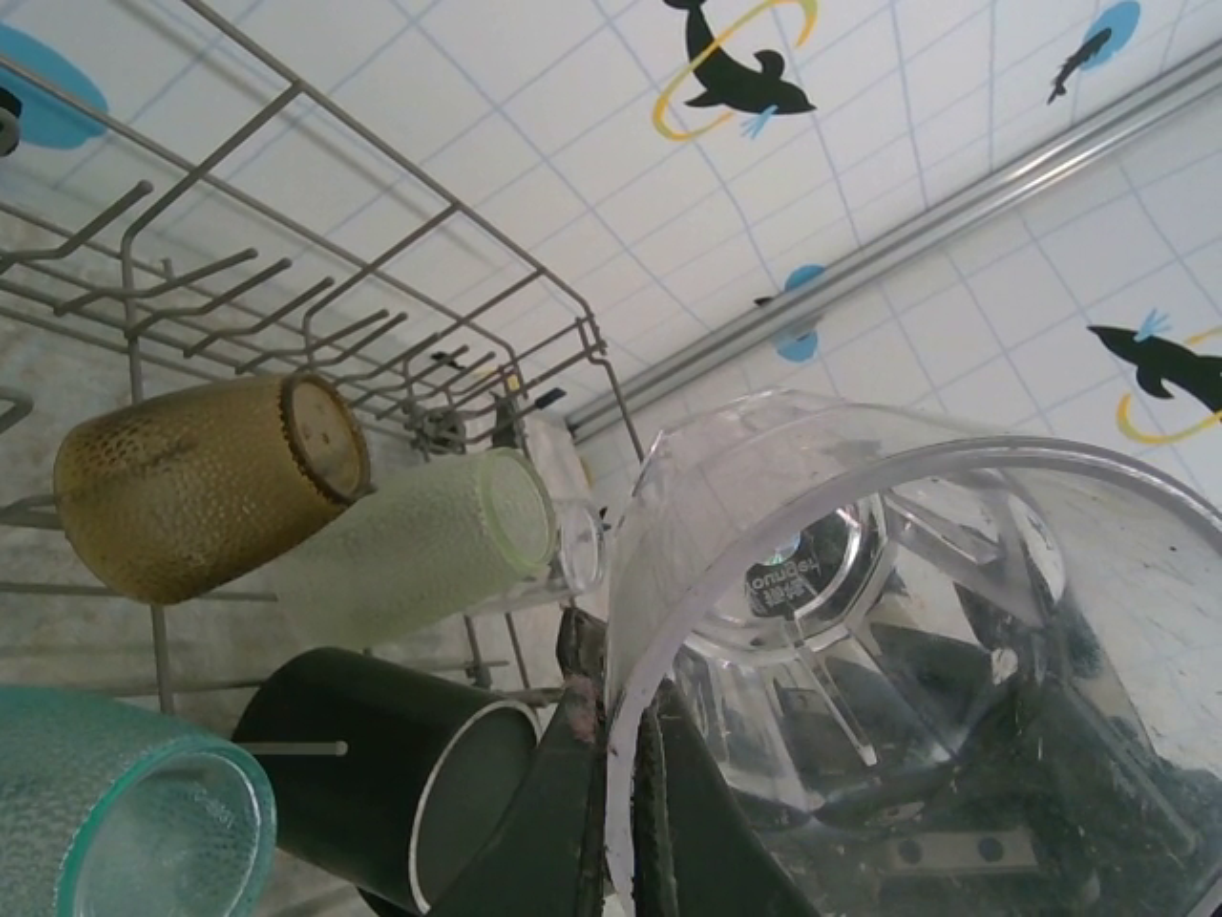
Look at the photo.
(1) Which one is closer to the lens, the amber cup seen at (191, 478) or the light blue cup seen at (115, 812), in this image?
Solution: The light blue cup.
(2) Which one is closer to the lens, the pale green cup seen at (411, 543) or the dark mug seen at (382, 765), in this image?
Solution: The dark mug.
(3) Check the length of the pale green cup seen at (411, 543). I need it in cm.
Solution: Around 14.3 centimetres.
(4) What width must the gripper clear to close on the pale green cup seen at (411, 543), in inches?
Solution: Around 2.7 inches.
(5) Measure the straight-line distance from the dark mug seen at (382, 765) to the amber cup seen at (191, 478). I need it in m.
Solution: Around 0.116 metres.
